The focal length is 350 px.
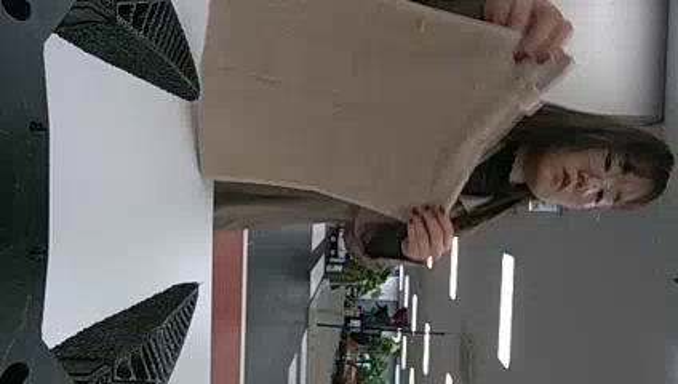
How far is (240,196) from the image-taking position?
98.8cm

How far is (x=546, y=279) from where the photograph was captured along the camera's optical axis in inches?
122.16

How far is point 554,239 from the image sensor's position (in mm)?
3010

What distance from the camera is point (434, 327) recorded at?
7.96 m

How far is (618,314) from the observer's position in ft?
7.23

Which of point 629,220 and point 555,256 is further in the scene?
point 555,256

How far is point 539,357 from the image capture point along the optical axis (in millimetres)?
3155

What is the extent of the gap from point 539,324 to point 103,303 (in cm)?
371.2

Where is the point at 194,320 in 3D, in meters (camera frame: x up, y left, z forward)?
(-0.210, 0.233, 0.553)

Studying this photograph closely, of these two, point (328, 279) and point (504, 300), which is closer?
point (504, 300)

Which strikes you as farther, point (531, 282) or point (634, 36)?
point (531, 282)

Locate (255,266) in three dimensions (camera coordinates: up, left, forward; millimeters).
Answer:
(-764, 846, 3480)

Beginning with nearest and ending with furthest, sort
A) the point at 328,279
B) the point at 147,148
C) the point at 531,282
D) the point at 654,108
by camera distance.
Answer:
the point at 147,148 → the point at 654,108 → the point at 531,282 → the point at 328,279

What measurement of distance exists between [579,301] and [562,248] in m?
0.45

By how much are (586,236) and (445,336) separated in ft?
16.50

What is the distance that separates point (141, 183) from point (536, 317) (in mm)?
3730

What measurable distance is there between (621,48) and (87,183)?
2.56 metres

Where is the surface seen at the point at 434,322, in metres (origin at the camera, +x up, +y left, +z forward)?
(-3.054, -2.196, 7.987)

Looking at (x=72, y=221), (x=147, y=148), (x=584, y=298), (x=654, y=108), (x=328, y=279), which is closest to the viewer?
(x=72, y=221)

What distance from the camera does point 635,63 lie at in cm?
192.4

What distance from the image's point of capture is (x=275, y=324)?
4.29 m

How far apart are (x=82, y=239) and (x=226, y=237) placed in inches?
100.74

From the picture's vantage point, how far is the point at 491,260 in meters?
4.53
